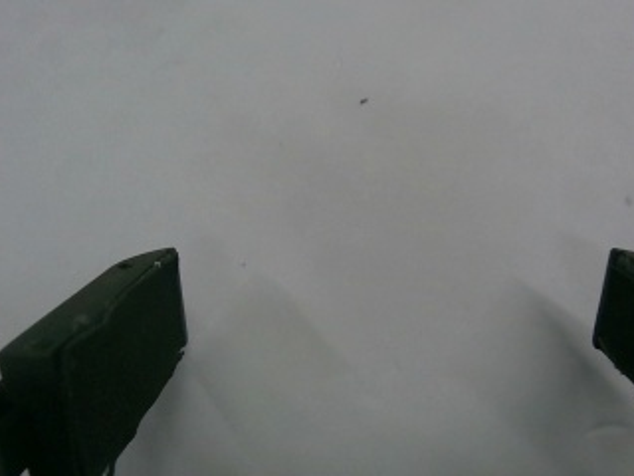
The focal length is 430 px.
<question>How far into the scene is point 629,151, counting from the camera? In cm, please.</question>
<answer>11.7 centimetres</answer>
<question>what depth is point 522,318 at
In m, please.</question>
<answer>0.098 metres</answer>
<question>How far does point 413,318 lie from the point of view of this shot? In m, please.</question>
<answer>0.101 metres</answer>
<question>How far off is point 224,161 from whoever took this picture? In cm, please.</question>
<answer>12.6 centimetres</answer>
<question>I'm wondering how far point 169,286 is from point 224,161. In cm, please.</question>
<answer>5.3 centimetres</answer>
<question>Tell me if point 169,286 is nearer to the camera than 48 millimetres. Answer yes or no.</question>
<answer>No</answer>
